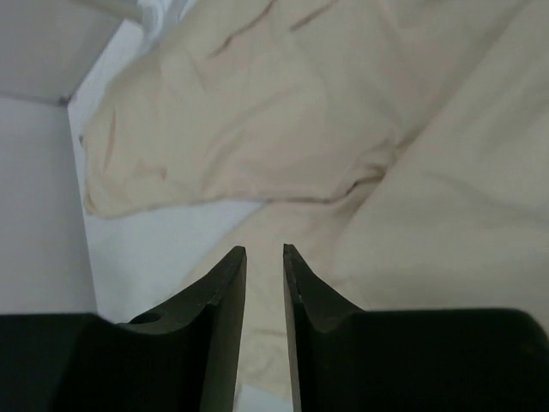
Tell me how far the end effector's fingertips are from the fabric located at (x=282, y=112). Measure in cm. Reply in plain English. Something like 24.2 centimeters.
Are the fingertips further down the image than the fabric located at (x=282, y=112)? Yes.
